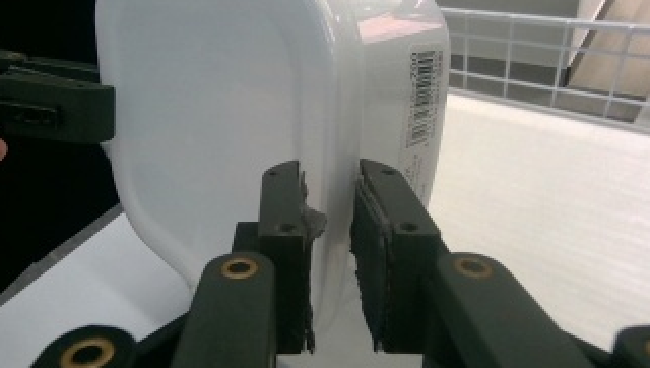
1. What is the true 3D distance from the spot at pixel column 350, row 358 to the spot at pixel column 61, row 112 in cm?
I'd say 28.9 cm.
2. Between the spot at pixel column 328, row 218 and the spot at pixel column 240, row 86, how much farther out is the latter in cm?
The gap is 2.4 cm.
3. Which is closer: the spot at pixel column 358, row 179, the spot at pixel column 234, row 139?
The spot at pixel column 358, row 179 is closer to the camera.
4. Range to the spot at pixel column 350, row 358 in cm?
About 36.1 cm.
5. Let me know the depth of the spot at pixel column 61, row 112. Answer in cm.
About 15.9 cm.
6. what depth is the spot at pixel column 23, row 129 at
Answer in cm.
Depth: 15.7 cm.
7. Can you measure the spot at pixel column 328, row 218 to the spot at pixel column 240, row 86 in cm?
My estimate is 5.3 cm.
